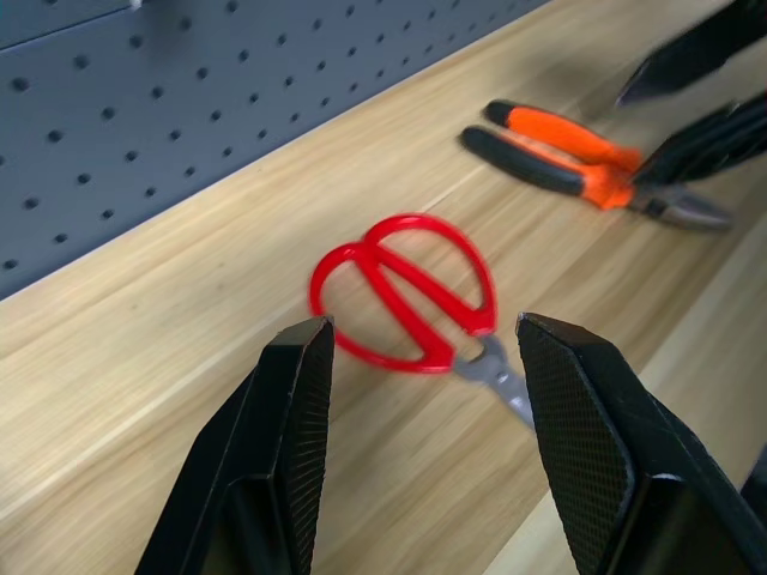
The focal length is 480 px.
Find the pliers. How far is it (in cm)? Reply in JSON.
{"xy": [601, 170], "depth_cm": 26.8}
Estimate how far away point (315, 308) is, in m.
0.229
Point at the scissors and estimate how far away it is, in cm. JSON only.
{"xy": [488, 370], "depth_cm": 21.3}
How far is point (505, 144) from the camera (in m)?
0.285
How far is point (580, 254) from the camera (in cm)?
25.6
